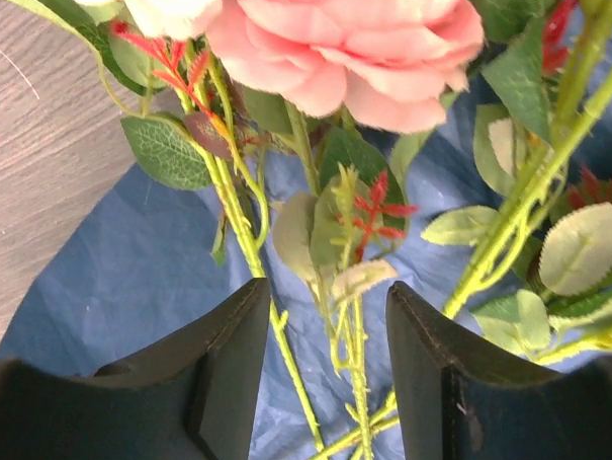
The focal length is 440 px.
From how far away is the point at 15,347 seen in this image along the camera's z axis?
0.15 m

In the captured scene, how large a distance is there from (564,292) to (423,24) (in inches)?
4.32

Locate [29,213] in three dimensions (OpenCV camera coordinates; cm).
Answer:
(-15.3, -0.9, 25.1)

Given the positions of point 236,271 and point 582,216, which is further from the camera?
point 236,271

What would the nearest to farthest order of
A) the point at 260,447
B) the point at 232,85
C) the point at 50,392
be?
1. the point at 50,392
2. the point at 232,85
3. the point at 260,447

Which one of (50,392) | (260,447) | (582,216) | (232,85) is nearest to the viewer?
(50,392)

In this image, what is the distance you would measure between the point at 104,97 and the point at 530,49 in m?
0.18

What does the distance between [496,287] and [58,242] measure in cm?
23.5

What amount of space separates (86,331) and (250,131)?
10.2 cm

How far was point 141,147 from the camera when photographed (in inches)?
7.02

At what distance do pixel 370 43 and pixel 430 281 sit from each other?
0.432 ft

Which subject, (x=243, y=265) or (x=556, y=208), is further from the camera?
(x=243, y=265)

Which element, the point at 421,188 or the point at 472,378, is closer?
the point at 472,378

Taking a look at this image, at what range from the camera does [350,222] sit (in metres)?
0.14

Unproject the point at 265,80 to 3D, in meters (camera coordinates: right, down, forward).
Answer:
(-0.009, -0.035, 0.105)

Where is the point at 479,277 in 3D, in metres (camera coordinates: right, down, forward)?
(0.065, 0.018, 0.159)

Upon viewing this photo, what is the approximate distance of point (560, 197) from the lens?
0.502 feet

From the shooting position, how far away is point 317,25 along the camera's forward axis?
0.316 feet

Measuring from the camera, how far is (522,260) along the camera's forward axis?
163 mm

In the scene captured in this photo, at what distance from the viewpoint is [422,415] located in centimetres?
8.6

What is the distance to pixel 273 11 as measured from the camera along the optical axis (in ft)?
0.32

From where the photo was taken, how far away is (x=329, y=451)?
0.27 meters

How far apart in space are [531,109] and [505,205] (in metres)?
0.05
